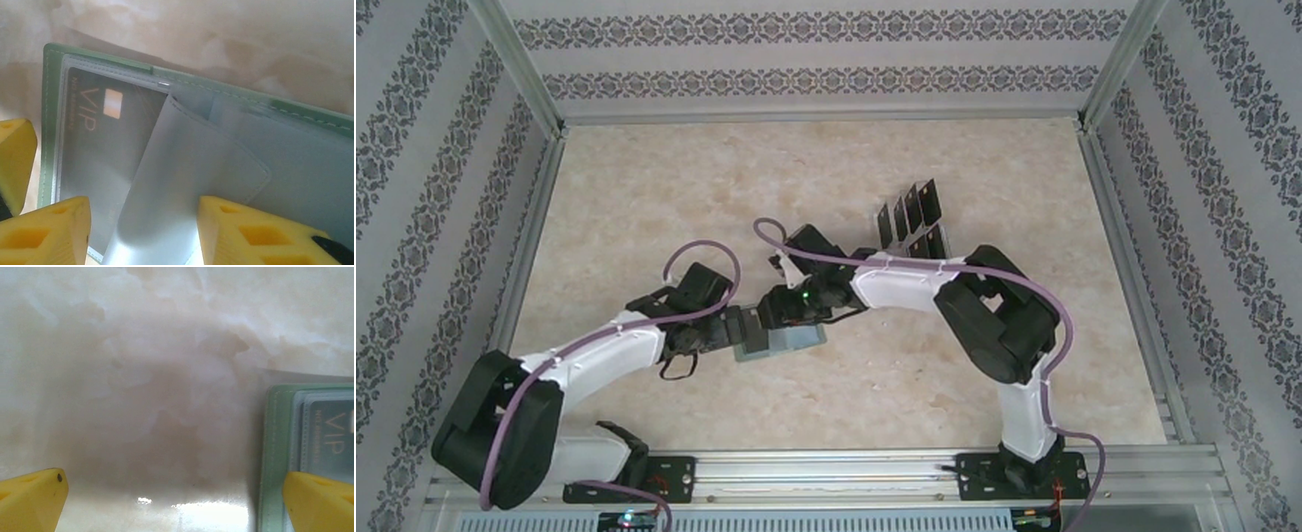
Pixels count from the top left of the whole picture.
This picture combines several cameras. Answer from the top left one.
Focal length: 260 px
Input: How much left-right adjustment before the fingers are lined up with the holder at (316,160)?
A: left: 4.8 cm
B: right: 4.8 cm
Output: B
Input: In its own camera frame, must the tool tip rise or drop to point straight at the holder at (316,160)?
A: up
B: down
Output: A
